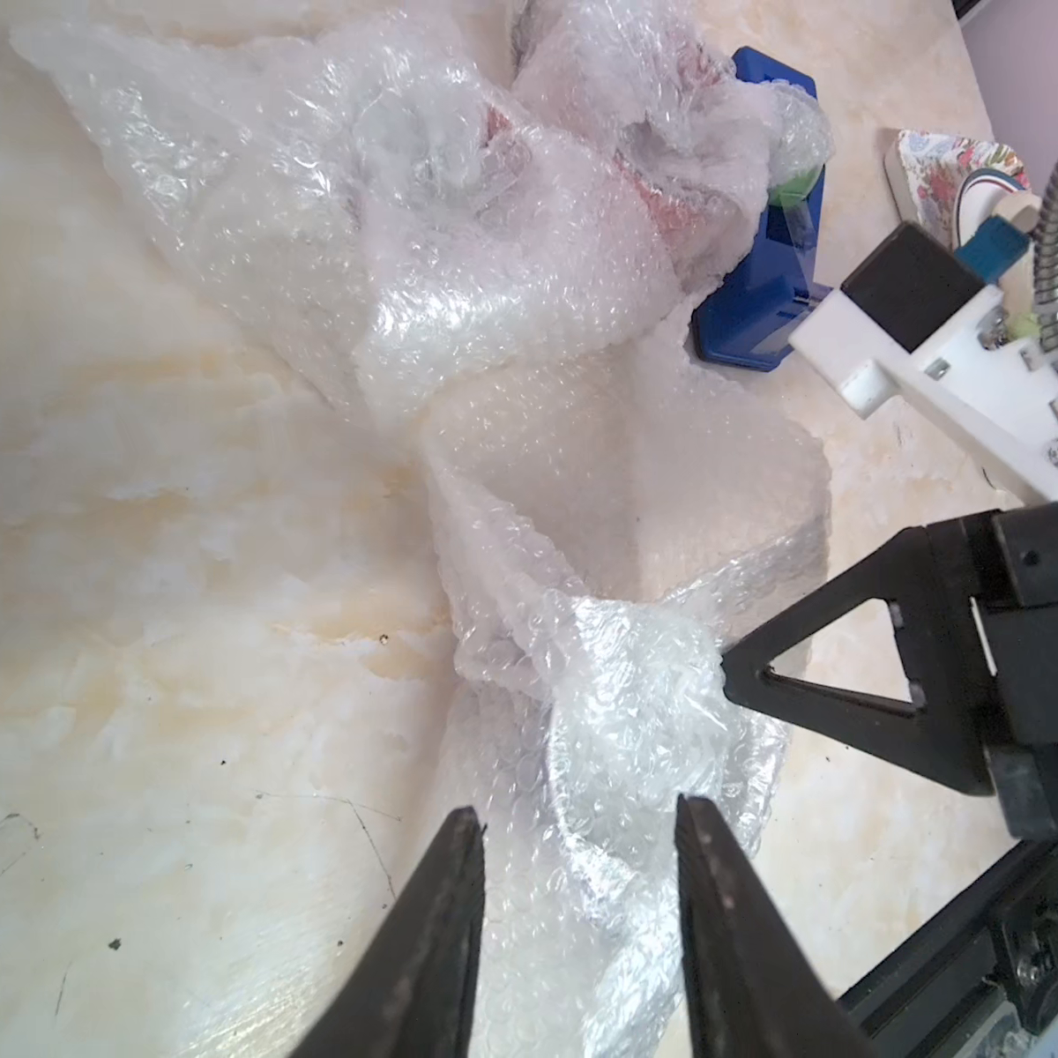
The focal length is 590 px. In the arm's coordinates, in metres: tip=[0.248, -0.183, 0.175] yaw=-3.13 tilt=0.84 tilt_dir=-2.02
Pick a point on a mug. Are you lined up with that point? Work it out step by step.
Mug: pixel (659, 198)
Where the gripper would land, going straight down: (387, 752)
Error right in the image ≈ 0.078 m
Error up in the image ≈ 0.206 m
Image right, in the arm's axes = (cos(yaw), sin(yaw)) = (cos(-3.13), sin(-3.13)) = (-1.000, -0.012)
Image up, in the arm's axes = (-sin(yaw), cos(yaw)) = (0.012, -1.000)
Move = error right × image right + error up × image up = 0.078 × (-1.000, -0.012) + 0.206 × (0.012, -1.000) = (-0.076, -0.207) m
Goal = tip + move = (0.248, -0.183) + (-0.076, -0.207) = (0.172, -0.390) m
Length of the move = √((-0.076)² + (-0.207)²) = 0.221 m
Lined up (within 0.02 m)? 0.221 ≥ 0.02, so no
